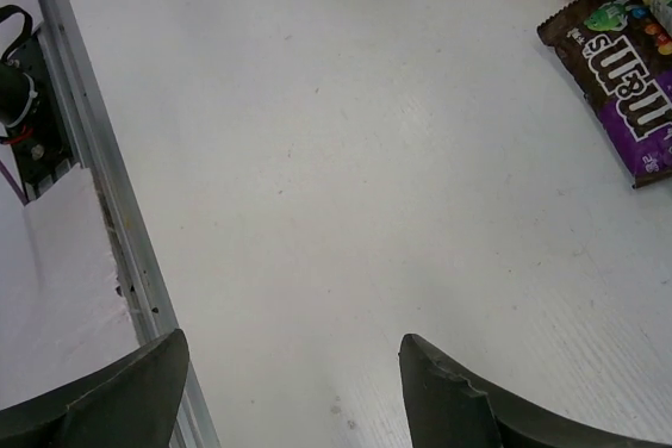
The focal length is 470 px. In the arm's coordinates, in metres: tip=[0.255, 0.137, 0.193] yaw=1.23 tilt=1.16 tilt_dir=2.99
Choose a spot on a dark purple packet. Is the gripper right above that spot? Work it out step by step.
Dark purple packet: pixel (630, 70)
Spot straight below the gripper: (412, 376)
Offset right in the picture ≈ 0.141 m
Offset up in the picture ≈ 0.172 m
Picture right, in the arm's axes = (cos(yaw), sin(yaw)) = (cos(1.23), sin(1.23)) = (0.334, 0.942)
Picture up, in the arm's axes = (-sin(yaw), cos(yaw)) = (-0.942, 0.334)
Move = offset right × picture right + offset up × picture up = 0.141 × (0.334, 0.942) + 0.172 × (-0.942, 0.334) = (-0.115, 0.190) m
Target = tip + move = (0.255, 0.137) + (-0.115, 0.190) = (0.140, 0.327) m
Distance to move = √((-0.115)² + 0.190²) = 0.222 m
Lined up (within 0.02 m)? 0.222 ≥ 0.02, so no
